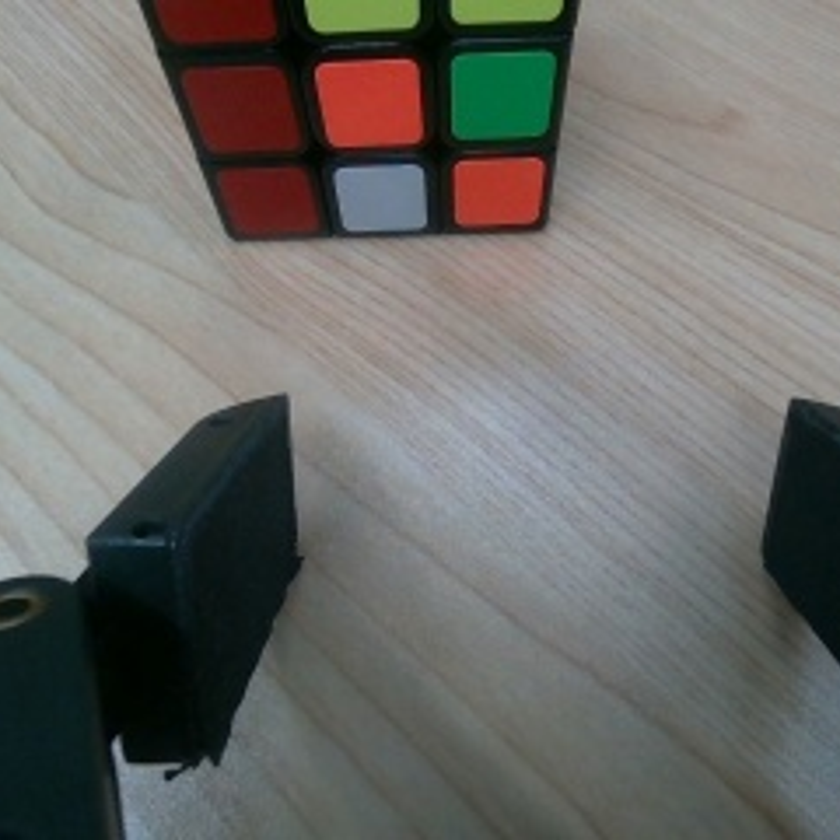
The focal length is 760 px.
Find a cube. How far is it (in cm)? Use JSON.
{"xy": [372, 113], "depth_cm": 10.9}
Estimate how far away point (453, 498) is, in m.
0.109
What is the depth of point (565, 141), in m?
0.145
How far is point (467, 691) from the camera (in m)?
0.096
